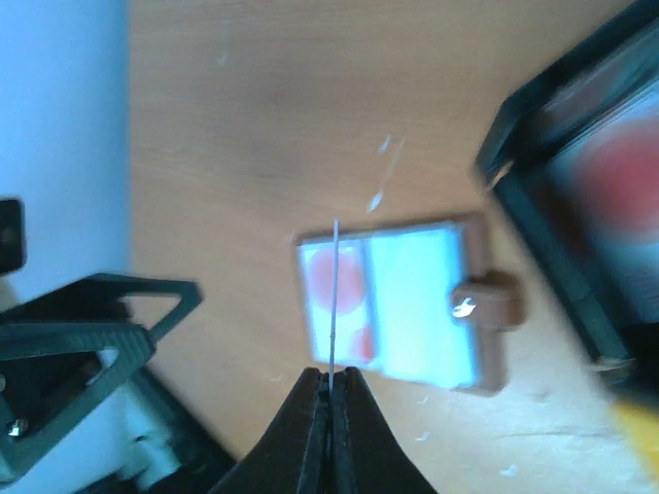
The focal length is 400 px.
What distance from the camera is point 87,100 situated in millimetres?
562

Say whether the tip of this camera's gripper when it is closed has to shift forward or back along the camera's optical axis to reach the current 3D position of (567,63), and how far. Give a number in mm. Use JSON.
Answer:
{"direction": "forward", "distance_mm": 41}

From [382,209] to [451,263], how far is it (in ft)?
0.215

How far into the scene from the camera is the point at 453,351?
0.239m

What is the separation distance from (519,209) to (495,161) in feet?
0.082

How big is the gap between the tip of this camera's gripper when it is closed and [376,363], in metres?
0.198

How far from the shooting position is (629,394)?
180 mm

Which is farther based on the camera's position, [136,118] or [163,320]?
[136,118]

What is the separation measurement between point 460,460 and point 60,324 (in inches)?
9.66

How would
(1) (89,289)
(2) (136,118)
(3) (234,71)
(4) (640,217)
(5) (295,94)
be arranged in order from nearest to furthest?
(4) (640,217) < (1) (89,289) < (5) (295,94) < (3) (234,71) < (2) (136,118)

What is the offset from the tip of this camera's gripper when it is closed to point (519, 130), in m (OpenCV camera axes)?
(0.077, -0.080, 0.070)

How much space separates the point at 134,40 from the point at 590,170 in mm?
523

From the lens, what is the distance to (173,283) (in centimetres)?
25.6

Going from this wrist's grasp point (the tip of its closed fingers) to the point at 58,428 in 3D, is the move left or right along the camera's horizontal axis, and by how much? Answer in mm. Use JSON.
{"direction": "left", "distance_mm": 119}

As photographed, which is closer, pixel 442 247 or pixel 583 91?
pixel 583 91

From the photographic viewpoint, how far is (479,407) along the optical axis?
246 millimetres

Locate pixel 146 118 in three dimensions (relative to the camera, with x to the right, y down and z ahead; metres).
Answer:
(-0.228, -0.158, 0.500)

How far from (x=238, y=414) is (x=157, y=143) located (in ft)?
1.094

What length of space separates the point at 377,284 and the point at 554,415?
124 millimetres

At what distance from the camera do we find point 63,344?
6.75 inches

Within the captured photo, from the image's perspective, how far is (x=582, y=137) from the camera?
185 millimetres

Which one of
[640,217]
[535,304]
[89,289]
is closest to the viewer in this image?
[640,217]

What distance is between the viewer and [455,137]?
0.764 feet

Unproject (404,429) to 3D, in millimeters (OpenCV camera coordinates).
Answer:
(54, 133, 289)

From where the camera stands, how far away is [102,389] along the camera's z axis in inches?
6.96

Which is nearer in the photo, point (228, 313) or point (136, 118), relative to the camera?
point (228, 313)

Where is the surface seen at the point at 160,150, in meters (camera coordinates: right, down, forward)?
(-0.205, -0.114, 0.486)
